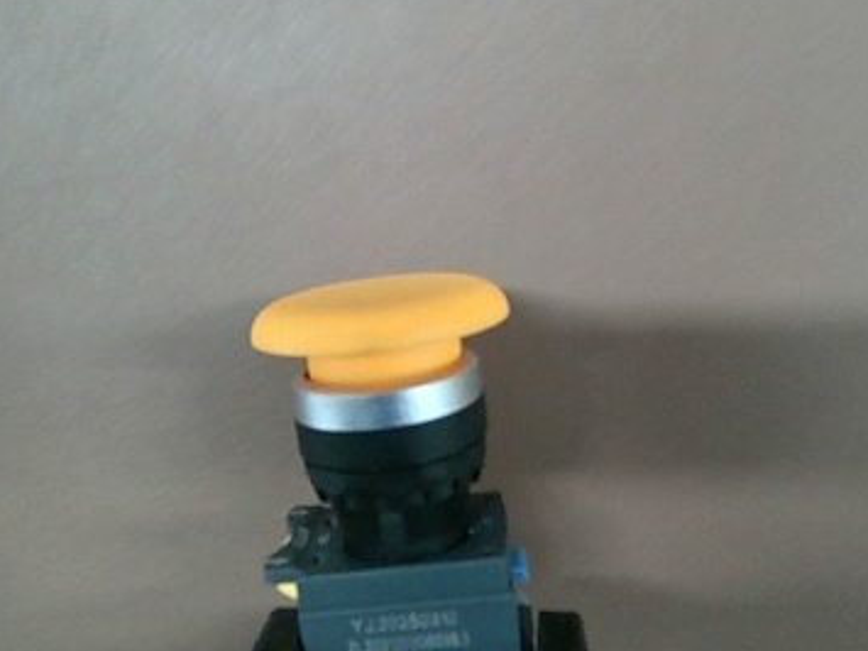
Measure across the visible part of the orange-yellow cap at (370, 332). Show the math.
Actual size ~ 3.3 cm
Edge pixels: (253, 332), (473, 332)
Apparent size = 473 - 253 = 220 px
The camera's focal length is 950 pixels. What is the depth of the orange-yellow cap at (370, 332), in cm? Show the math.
Depth = focal length * actual size / apparent size = 950 * 3.3 / 220 = 14.2 cm
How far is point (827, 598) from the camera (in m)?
0.190
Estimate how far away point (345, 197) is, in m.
0.177
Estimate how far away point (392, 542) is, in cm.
14.1
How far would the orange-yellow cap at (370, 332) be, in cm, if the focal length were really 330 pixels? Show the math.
Depth = focal length * actual size / apparent size = 330 * 3.3 / 220 = 5.0 cm
